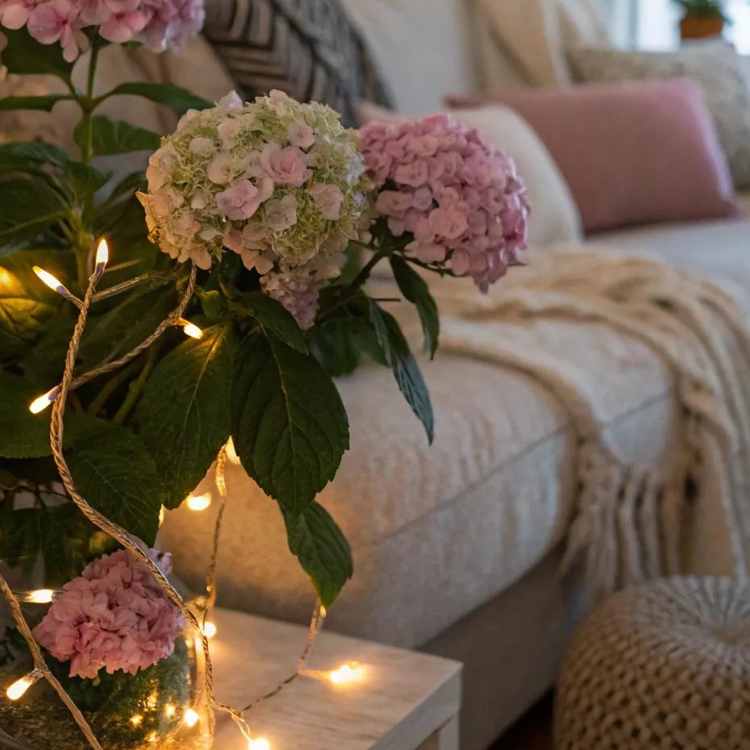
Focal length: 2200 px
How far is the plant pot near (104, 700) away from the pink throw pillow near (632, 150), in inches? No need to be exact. Roughly 65 inches.
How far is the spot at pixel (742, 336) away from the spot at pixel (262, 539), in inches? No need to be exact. Roughly 29 inches.
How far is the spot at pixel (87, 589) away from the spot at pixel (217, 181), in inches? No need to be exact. Roughly 13 inches.
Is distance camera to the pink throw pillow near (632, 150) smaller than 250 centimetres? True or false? False.
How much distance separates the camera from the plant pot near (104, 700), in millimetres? Roughly 1608 millimetres.
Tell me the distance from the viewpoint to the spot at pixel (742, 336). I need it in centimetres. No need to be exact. Roughly 247 centimetres.
